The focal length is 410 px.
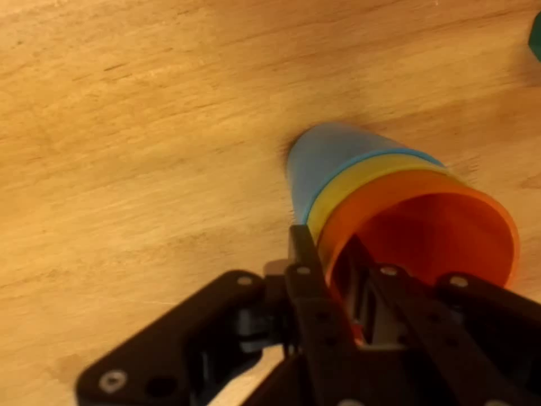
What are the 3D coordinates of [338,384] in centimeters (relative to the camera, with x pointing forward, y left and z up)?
(7.4, -1.2, -3.2)

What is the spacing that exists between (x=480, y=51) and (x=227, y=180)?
17.0 cm

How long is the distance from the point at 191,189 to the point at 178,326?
17.0cm

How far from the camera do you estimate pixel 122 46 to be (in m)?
0.215

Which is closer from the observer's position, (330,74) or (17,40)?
(17,40)

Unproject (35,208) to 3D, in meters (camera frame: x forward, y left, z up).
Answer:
(0.247, 0.145, -0.003)

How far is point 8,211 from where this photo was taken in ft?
0.803

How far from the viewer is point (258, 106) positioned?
244 millimetres

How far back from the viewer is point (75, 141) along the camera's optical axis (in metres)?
0.233

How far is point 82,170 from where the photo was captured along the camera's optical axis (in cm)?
24.2

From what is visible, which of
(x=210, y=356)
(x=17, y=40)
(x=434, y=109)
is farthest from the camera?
(x=434, y=109)

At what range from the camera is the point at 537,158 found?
0.300 meters

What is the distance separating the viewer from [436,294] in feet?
0.404

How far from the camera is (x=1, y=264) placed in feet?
0.854

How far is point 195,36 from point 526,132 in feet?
0.739

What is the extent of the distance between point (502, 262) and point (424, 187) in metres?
0.052

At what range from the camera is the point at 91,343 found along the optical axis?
304 millimetres

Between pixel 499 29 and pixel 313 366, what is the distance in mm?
250

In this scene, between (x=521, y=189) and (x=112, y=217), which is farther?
(x=521, y=189)

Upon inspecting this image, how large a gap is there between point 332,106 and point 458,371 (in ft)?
0.641

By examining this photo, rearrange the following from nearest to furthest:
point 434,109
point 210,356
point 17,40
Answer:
point 210,356
point 17,40
point 434,109

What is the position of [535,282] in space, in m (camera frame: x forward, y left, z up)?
(0.358, -0.220, -0.066)

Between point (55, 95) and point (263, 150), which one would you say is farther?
point (263, 150)
